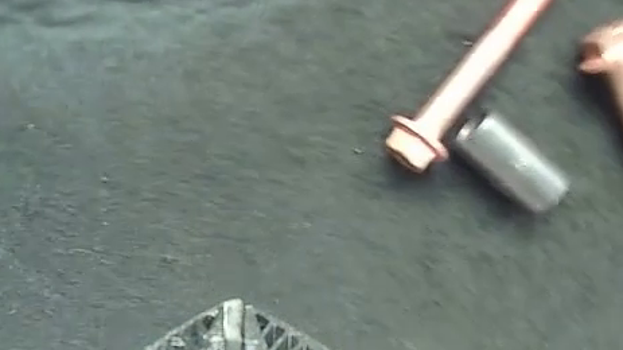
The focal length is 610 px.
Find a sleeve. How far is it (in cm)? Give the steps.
Position in the image: (513, 160)
Endpoints: (465, 122), (557, 204)
Size in pixels = sqrt((557 - 465)^2 + (204 - 122)^2) = 123 px
True size ≈ 3.9 cm
Depth = focal length * true size / size in pixels = 610 * 3.9 / 123 = 19.3 cm
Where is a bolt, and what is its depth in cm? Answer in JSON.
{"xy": [482, 58], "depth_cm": 18.2}
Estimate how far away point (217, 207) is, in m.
0.188
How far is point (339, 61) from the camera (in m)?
0.184
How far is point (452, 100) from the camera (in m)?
0.183
